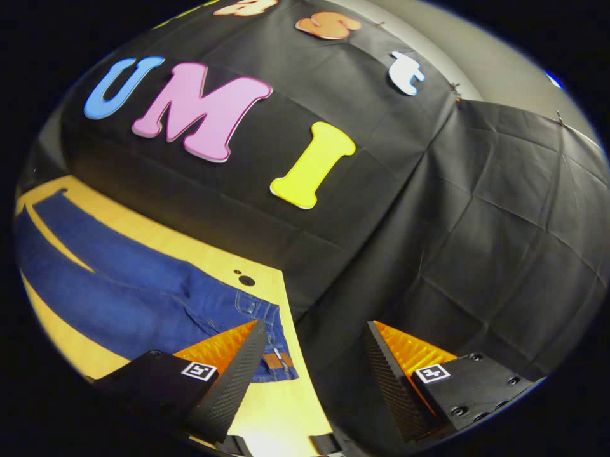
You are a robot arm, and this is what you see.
How far back from point (316, 147) is point (300, 237) along the optical axis?
(1) 0.129 meters
(2) 0.190 meters
-> 1
For this photo, is point (182, 111) or point (168, 190) closer to the camera?
(1) point (168, 190)
(2) point (182, 111)
-> 2
between point (284, 328) and point (444, 145) which is further from camera
(1) point (444, 145)
(2) point (284, 328)
-> 1
